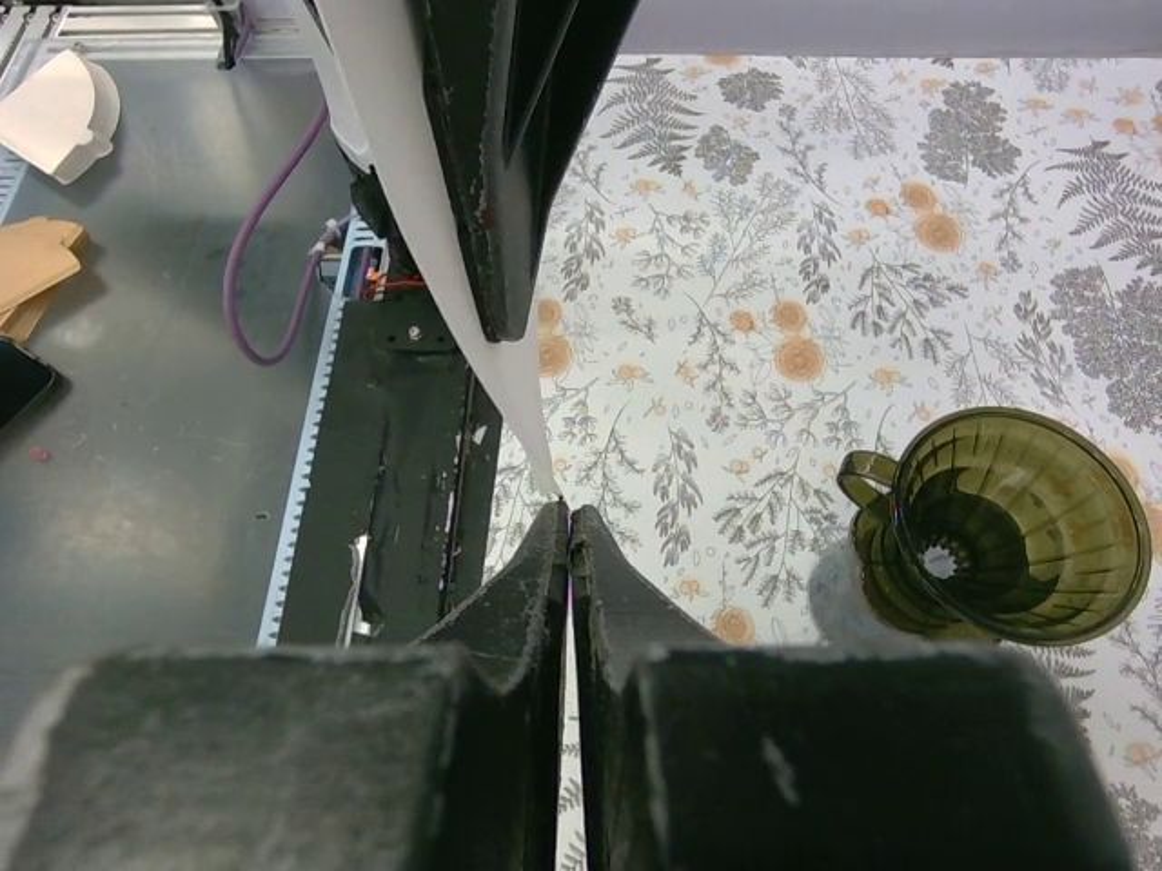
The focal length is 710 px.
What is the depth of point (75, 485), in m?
0.554
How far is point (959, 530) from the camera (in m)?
0.367
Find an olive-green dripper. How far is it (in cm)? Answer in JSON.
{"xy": [1003, 530], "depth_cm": 35.1}
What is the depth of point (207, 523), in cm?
53.5
